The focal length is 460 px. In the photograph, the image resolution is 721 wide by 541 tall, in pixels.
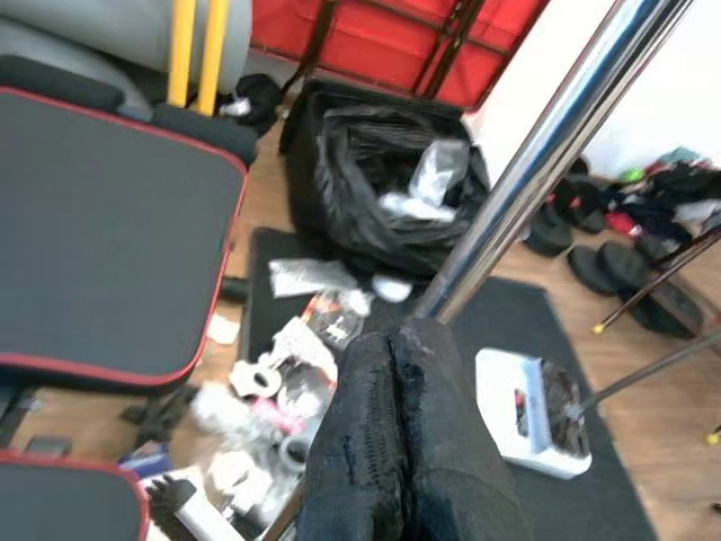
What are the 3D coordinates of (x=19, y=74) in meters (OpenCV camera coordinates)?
(-0.352, -0.196, 0.459)

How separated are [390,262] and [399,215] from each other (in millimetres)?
102

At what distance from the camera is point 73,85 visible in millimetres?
475

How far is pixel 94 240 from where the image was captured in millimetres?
377

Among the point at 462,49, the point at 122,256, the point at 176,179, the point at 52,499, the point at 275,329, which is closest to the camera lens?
the point at 52,499

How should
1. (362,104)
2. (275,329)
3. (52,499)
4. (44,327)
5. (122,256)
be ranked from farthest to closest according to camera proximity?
(362,104), (275,329), (122,256), (44,327), (52,499)

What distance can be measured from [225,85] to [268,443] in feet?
2.647

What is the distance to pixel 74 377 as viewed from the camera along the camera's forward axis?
0.309 meters

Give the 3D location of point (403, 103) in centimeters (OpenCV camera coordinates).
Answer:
(9.2, -39.8, 109.3)

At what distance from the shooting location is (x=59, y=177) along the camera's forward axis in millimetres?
406

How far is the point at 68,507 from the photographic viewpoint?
0.262 meters

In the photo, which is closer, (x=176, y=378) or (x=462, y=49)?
(x=176, y=378)

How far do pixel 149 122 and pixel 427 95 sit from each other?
3.246 ft

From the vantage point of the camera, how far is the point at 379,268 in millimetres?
1004

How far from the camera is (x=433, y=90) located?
4.310ft

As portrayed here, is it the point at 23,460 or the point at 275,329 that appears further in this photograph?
the point at 275,329

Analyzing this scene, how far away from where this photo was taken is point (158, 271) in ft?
1.244

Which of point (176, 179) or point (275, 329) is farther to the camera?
point (275, 329)

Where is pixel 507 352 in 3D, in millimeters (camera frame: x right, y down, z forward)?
(341, 202, 1093)

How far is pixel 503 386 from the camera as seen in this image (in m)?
1.007

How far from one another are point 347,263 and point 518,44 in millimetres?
845

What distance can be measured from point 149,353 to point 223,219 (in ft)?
0.511

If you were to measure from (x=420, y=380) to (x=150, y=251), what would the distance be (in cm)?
37.2
